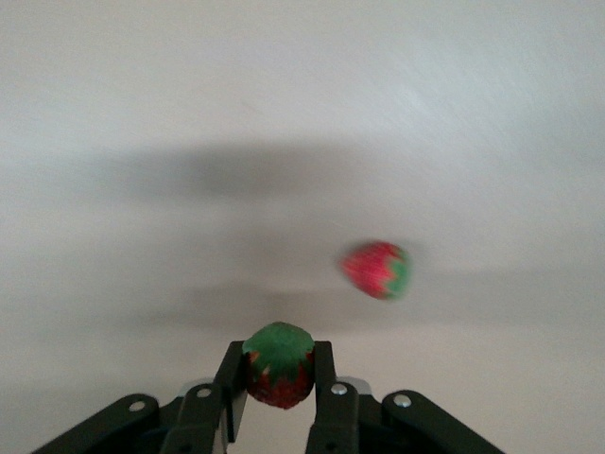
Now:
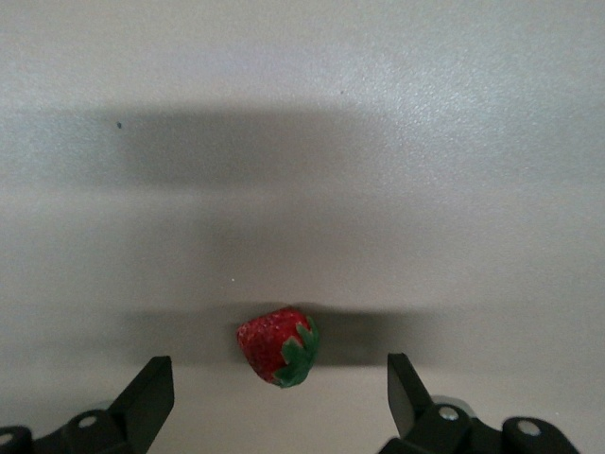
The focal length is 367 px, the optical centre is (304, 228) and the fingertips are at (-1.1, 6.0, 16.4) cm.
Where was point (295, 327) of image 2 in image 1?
[389, 253]
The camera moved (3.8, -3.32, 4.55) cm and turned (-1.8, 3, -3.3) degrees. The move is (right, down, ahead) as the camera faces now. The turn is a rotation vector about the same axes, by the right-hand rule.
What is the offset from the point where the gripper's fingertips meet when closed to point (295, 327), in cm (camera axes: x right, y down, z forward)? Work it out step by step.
Match in image 1: (389, 253)
Lens distortion: small
With the camera's turn undone = (389, 253) rotated by (1.8, -3, 3.3) degrees = (368, 245)
Shift in y = 245 - 327 = -82 px
Pixels from centre = 245 - 228 = 17 px
Depth = (focal length × move down - pixels from centre × move ahead) / shift = (367 × (-3.32) - 17 × 4.55) / (-82) = (-1218.44 - 77.35) / (-82) = -1295.79 / (-82) = 15.8 cm
Right of the camera = (x - centre x) × depth / focal length = (295 - 304) × 15.8 / 367 = -0.4 cm
Down from the camera = (y - centre y) × depth / focal length = (327 - 228) × 15.8 / 367 = 4.3 cm
Offset = (right, down, depth) - fingertips = (-0.4, 4.3, 15.8) - (-1.1, 6.0, 16.4) = (0.7, -1.7, -0.6) cm
Between the fingers? maybe
